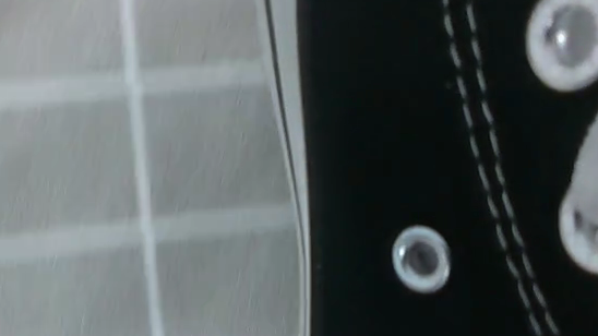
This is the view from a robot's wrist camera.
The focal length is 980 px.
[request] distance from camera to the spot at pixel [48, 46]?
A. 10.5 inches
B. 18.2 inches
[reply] A. 10.5 inches
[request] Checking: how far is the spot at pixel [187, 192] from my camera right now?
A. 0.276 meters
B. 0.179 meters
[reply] A. 0.276 meters
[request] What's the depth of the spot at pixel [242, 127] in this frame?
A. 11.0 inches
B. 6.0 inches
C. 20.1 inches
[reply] A. 11.0 inches
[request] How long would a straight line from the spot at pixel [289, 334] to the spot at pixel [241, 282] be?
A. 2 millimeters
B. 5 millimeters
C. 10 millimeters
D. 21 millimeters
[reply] D. 21 millimeters
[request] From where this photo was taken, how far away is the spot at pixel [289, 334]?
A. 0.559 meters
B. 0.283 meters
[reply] B. 0.283 meters
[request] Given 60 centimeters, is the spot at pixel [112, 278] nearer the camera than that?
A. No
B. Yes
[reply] B. Yes
